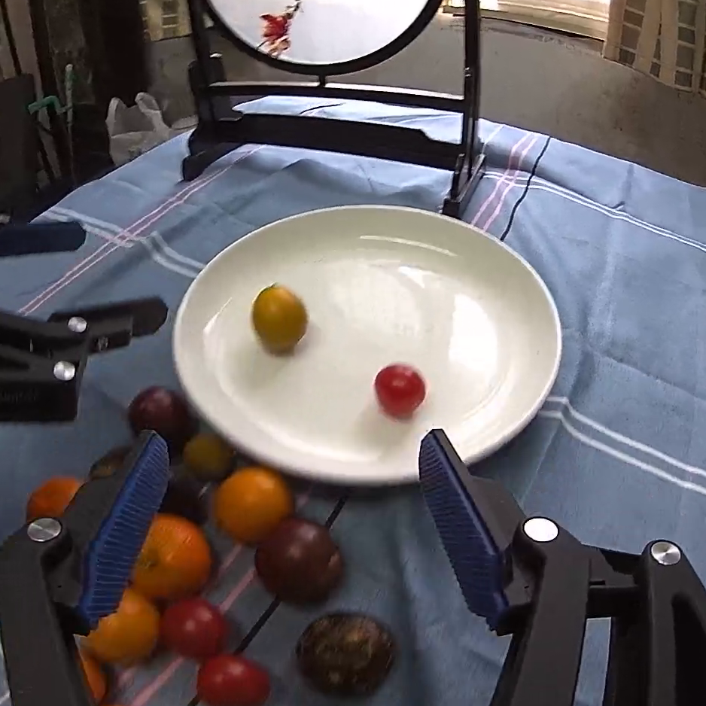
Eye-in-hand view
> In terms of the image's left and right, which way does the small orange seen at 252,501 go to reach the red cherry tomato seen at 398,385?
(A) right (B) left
(A) right
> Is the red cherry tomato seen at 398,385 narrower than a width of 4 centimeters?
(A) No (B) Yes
(B) Yes
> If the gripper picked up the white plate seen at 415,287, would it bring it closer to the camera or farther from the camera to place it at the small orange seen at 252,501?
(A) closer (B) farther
(A) closer
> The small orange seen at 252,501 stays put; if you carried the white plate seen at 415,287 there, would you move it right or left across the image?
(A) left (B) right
(A) left
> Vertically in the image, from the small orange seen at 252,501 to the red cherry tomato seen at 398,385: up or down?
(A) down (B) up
(B) up
